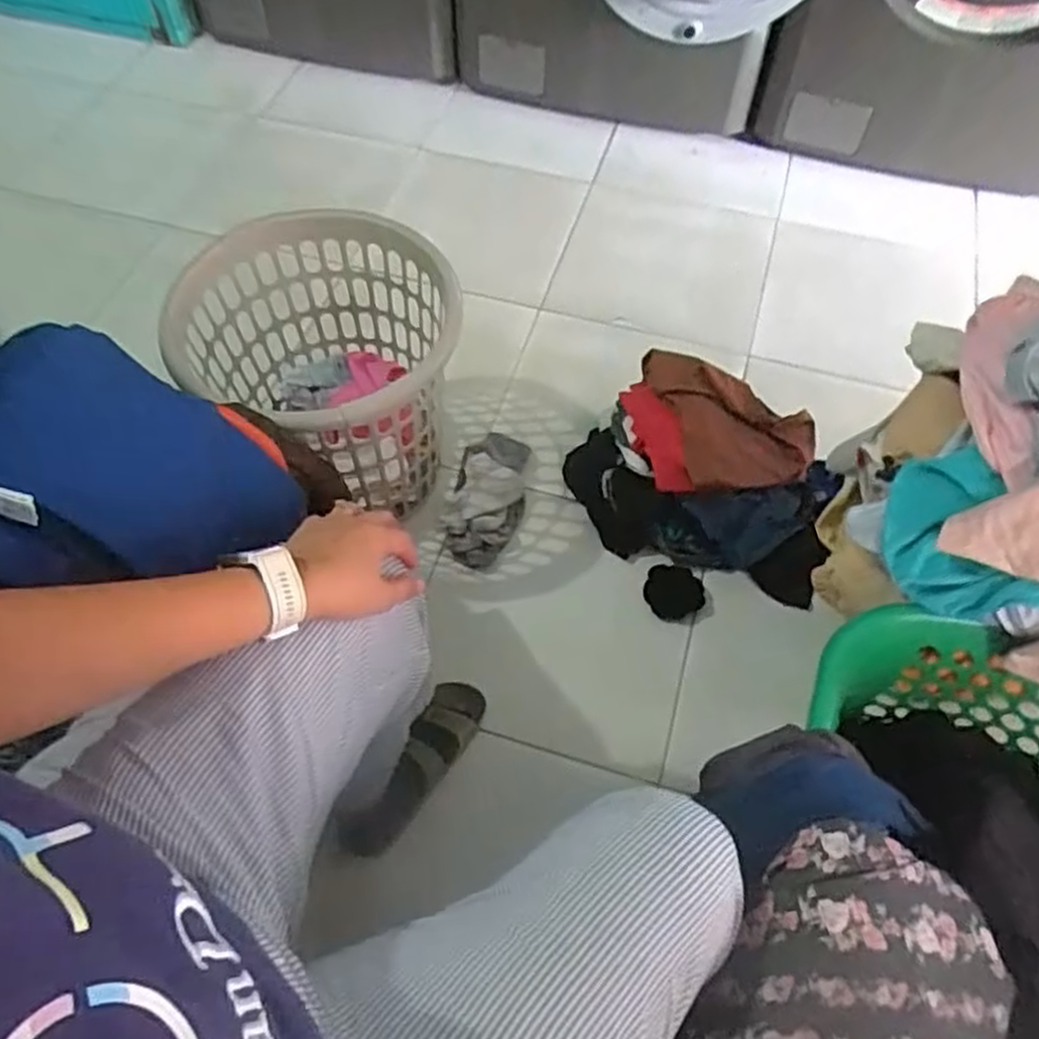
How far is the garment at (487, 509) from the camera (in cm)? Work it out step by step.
Edge pixels: (510, 436), (463, 565)
Physical size ≈ 21.7 cm
Size in the image = √((510 − 463)² + (565 − 436)²) = 137 px
Focal length ≈ 780 px
Distance from the camera = focal length × physical size ÷ size in the image = 780 × 21.7 ÷ 137 = 123.5 cm
